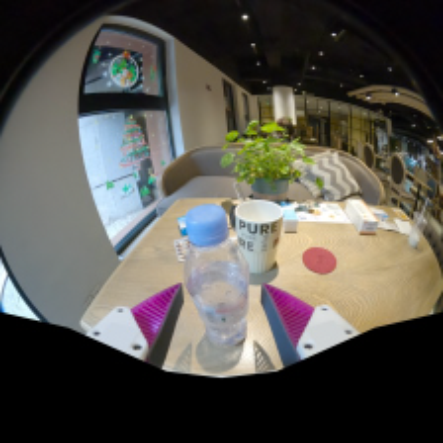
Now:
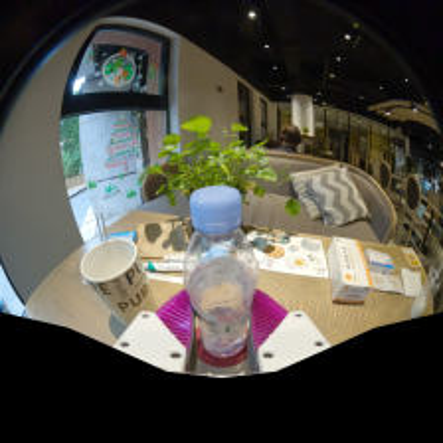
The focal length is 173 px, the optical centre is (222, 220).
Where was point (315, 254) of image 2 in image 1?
[337, 211]
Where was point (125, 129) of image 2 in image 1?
[135, 129]
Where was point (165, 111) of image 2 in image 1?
[165, 111]
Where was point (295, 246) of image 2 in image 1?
[324, 208]
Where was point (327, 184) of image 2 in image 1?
[323, 168]
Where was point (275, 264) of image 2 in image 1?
[319, 218]
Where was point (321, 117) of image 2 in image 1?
[301, 106]
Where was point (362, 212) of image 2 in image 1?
[355, 188]
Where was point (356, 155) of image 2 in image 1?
[338, 138]
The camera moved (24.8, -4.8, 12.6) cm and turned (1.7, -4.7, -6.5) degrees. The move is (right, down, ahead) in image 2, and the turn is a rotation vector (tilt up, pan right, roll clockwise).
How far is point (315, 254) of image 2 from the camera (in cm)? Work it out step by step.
In image 1: (337, 211)
Lens distortion: too large to triangulate
Depth by eye ≈ 37.8 cm
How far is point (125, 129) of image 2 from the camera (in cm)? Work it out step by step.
In image 1: (135, 129)
Lens distortion: too large to triangulate
Depth by eye ≈ 108.7 cm
